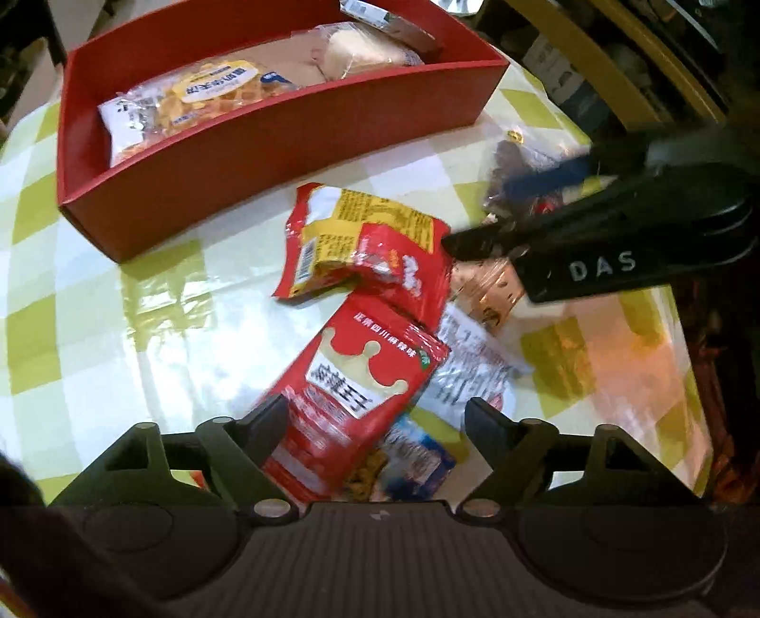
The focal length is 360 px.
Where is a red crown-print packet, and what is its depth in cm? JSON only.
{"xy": [365, 375], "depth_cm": 16.1}
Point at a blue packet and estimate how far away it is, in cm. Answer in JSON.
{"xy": [413, 461], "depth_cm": 17.0}
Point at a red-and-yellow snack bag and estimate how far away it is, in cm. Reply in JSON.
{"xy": [365, 242], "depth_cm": 17.1}
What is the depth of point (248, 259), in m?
0.189
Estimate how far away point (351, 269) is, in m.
0.169
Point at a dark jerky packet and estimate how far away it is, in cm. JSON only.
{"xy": [513, 161], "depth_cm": 23.9}
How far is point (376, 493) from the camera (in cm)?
16.2
